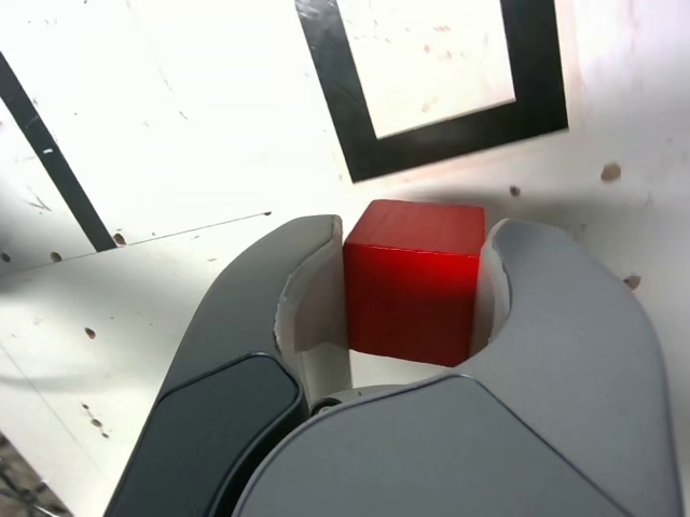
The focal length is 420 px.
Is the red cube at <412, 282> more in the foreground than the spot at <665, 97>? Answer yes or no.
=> Yes.
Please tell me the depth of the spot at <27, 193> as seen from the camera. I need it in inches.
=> 10.8
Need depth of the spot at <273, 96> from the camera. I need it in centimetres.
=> 20.0
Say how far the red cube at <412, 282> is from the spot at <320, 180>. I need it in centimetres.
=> 11.3
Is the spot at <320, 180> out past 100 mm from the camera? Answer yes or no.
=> Yes.
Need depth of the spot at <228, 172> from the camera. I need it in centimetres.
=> 22.7
